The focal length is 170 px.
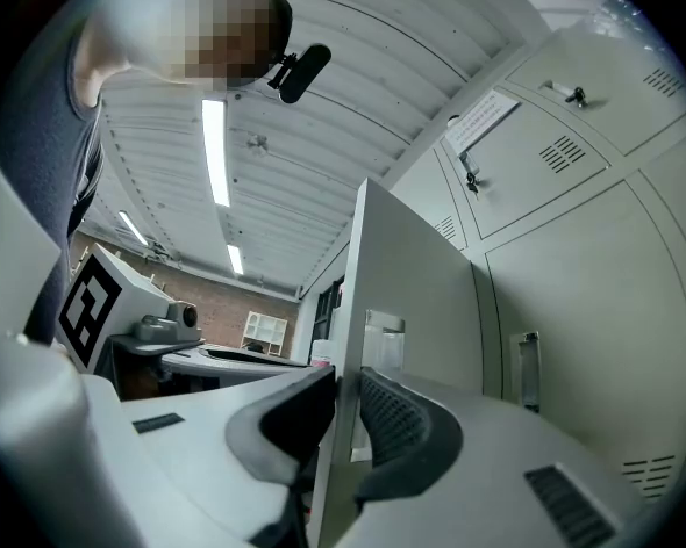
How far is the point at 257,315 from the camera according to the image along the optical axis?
417.1cm

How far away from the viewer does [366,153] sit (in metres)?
1.488

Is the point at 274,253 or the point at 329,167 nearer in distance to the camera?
the point at 329,167

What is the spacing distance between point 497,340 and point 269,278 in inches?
190.15

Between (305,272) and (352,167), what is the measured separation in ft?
8.850

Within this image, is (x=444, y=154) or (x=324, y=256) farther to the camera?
(x=324, y=256)

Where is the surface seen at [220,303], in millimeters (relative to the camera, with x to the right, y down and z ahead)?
(-3131, 728, 3971)

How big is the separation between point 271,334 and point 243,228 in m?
2.680

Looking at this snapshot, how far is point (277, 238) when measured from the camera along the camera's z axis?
288.9 cm

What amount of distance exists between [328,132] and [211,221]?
2390 mm

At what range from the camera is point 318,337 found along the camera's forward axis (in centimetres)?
359.1

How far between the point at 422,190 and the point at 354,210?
178.0 cm

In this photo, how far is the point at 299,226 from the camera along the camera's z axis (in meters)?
2.577

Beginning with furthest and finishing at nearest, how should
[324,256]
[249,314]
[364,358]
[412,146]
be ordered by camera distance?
[249,314]
[324,256]
[412,146]
[364,358]

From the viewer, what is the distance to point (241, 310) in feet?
13.480

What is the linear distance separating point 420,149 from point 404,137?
21.7 cm

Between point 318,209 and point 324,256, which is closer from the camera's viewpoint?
point 318,209

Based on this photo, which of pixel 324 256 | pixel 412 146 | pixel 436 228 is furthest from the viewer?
pixel 324 256

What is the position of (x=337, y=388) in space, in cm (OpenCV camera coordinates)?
(-0.4, 7.6, 10.4)

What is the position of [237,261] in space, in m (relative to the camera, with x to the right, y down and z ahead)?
(-1.995, -0.243, 3.086)

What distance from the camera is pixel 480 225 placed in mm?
273

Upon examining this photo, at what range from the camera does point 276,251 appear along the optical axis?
128.80 inches

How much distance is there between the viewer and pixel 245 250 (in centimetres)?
333.7
